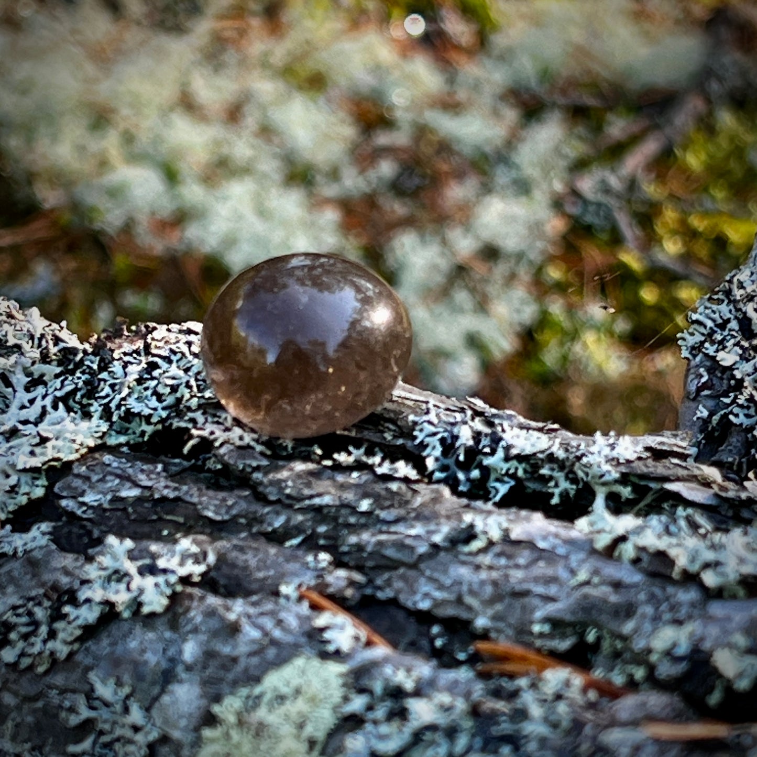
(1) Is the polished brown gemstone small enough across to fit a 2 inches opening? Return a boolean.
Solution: True
